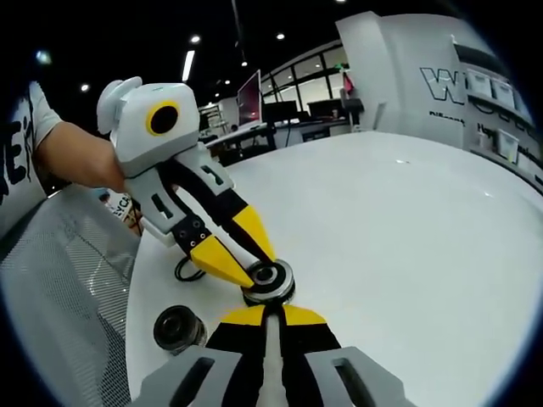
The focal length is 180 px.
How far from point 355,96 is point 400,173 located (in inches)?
89.71

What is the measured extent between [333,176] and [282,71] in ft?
14.748

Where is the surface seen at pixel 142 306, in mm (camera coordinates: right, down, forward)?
(-140, 97, 136)

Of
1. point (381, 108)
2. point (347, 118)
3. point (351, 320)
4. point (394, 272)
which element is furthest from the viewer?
point (347, 118)

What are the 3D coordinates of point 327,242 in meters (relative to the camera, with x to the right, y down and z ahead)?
(0.056, 0.027, 0.176)

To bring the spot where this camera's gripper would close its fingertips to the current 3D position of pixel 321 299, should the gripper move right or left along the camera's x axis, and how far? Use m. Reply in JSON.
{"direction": "right", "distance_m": 0.032}

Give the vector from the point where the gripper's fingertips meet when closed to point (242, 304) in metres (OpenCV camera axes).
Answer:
(-0.029, 0.011, 0.007)

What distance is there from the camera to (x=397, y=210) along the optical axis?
19.3 centimetres

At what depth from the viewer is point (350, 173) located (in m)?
0.328

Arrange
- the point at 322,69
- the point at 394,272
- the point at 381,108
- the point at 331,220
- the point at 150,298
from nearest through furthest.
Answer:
1. the point at 394,272
2. the point at 150,298
3. the point at 331,220
4. the point at 381,108
5. the point at 322,69

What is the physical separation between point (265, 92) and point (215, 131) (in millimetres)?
1739

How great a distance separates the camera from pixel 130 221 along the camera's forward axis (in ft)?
2.220

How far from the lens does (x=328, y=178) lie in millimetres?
322

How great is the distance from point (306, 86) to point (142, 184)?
4134 mm

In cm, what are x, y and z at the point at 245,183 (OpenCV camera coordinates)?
(-6.1, -7.2, 39.0)

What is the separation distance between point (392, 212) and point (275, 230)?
153 mm

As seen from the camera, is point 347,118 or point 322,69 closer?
point 347,118

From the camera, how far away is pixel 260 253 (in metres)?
0.136

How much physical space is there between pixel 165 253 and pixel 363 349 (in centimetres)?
24.9

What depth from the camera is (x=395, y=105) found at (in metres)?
1.381

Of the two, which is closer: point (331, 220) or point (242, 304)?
point (242, 304)

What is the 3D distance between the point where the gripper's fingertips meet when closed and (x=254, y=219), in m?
0.064

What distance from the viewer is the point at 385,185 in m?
0.258

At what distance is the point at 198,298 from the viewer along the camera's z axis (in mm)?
143

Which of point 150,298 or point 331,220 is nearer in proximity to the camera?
point 150,298

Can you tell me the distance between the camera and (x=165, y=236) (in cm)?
10.9

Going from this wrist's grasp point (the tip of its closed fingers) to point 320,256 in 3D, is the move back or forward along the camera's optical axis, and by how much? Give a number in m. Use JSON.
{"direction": "forward", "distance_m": 0.037}
